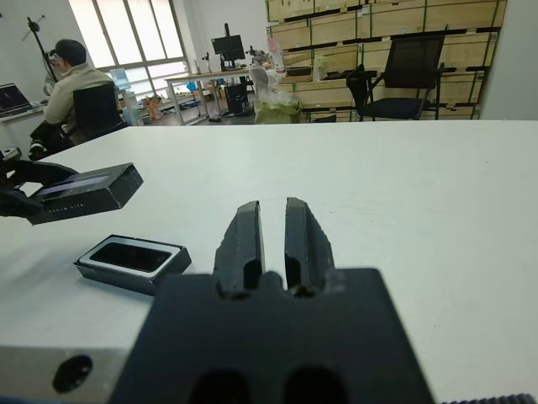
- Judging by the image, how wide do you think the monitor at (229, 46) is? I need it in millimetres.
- Approximately 407 mm.
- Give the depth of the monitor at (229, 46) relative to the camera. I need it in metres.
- Maybe 3.530 m.
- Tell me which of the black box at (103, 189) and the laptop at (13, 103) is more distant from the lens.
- The more distant is the laptop.
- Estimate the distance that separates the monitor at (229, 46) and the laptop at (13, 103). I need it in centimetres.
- Roughly 258.8 cm.
